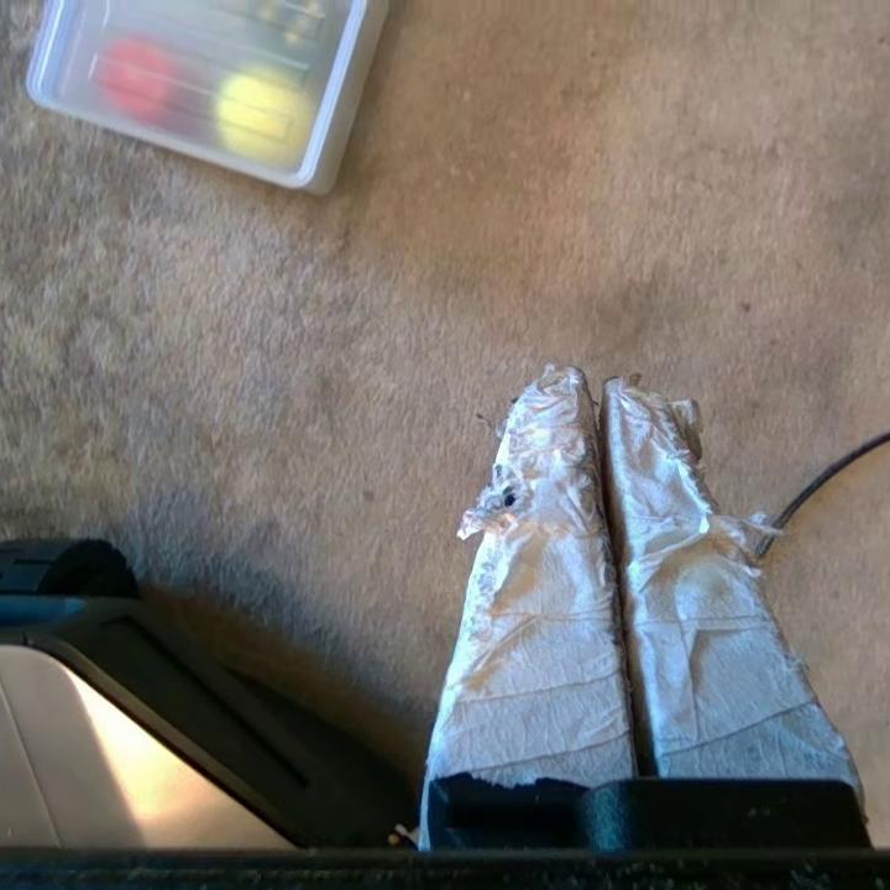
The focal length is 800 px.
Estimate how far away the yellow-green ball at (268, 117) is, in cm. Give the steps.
Real size ≈ 6.3 cm
Opposite edges: (215, 101), (309, 130)
Size in the image = √((309 - 215)² + (130 - 101)²) = 98 px
Depth = focal length · real size / size in the image = 800 · 6.3 / 98 = 51.4 cm
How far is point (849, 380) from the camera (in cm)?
55.5
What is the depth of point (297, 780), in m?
0.387
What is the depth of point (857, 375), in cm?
55.5
